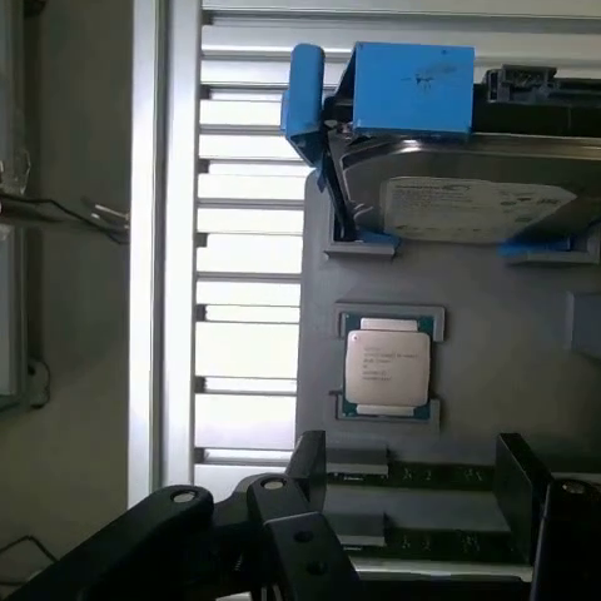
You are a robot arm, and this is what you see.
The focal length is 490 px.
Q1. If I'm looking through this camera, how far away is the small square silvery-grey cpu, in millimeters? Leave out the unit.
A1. 248

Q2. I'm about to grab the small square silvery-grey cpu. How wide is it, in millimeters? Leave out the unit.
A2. 42

